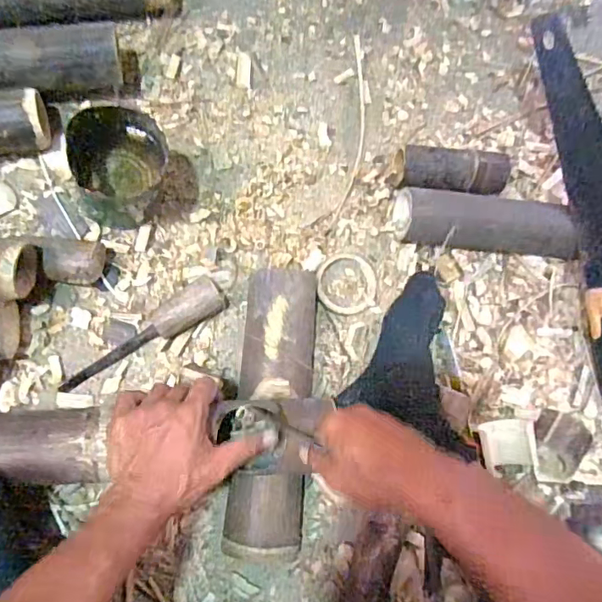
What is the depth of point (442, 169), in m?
0.642
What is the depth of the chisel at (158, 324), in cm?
60.5
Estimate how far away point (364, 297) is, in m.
0.640
